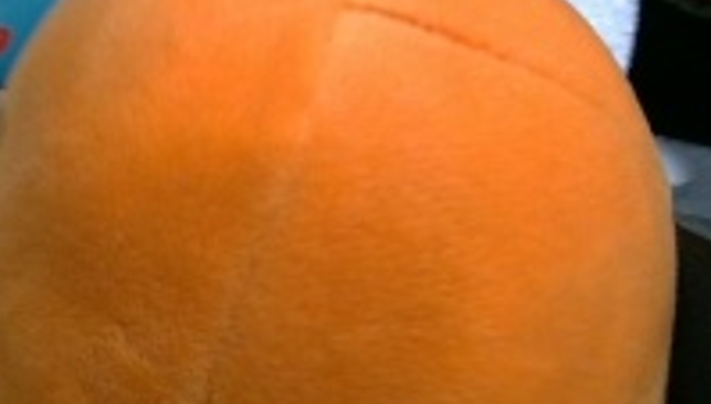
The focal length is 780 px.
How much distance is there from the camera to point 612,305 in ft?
0.26

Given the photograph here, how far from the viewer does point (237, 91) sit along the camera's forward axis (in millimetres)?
69

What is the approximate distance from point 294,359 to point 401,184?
18 mm

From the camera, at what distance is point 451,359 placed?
0.07m

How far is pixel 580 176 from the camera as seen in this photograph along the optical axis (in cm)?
7.8

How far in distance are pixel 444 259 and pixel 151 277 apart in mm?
26

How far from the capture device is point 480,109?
0.07 metres

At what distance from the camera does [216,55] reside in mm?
70

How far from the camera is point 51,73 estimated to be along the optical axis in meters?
0.08

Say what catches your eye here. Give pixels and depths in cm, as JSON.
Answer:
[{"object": "ball", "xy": [305, 280], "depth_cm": 6.8}]

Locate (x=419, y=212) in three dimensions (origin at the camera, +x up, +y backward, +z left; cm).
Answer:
(-0.1, -7.0, -0.5)

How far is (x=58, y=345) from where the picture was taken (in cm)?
7.0

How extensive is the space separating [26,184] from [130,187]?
0.49 inches

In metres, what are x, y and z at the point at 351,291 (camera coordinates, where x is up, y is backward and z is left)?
(-0.008, -0.068, 0.001)
